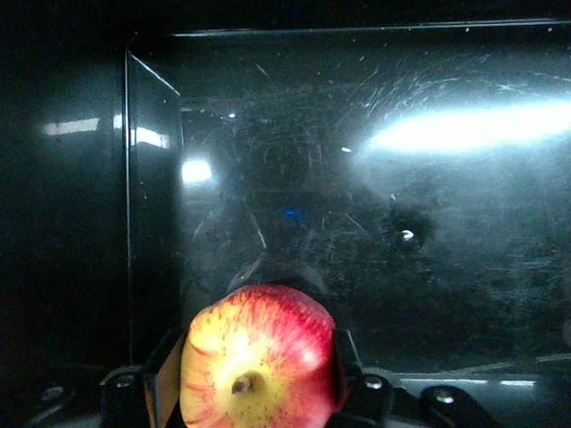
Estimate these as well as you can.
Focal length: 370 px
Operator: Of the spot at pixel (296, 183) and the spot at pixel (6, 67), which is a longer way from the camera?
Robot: The spot at pixel (296, 183)
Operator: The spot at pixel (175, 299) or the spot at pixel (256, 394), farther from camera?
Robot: The spot at pixel (175, 299)
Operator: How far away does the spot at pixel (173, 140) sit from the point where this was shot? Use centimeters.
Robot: 19.8 centimeters
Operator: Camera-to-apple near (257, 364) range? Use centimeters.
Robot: 13.3 centimeters
